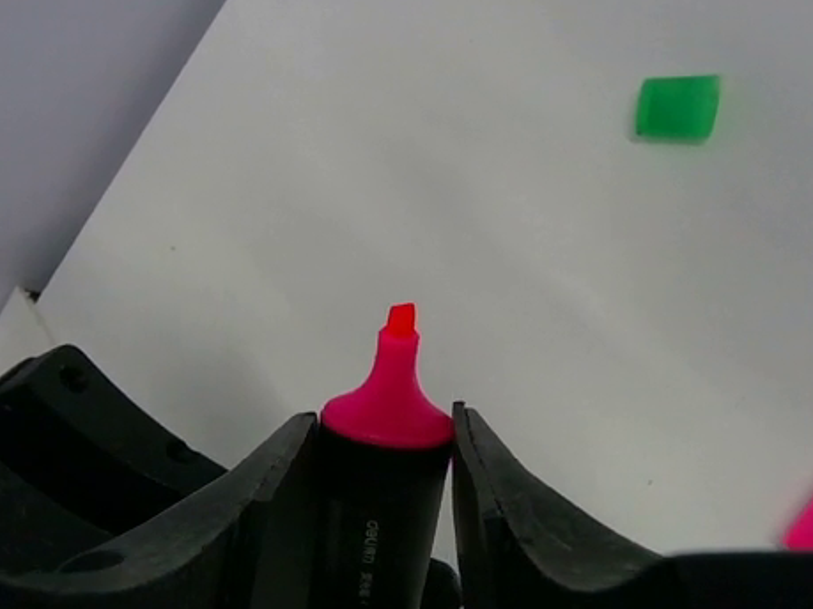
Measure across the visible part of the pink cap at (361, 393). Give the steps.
Actual size ≈ 2.0 cm
Opposite edges: (325, 406), (417, 375)
Size in pixels = √((417 − 325)² + (406 − 375)²) = 97 px
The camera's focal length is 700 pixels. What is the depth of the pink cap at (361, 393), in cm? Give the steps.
Distance from the camera = focal length × actual size / size in pixels = 700 × 2.0 / 97 = 14.4 cm
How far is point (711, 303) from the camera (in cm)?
27.9
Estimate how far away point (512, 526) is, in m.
0.085
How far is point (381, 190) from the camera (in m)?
0.380
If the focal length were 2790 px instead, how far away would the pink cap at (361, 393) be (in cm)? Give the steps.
Distance from the camera = focal length × actual size / size in pixels = 2790 × 2.0 / 97 = 57.5 cm
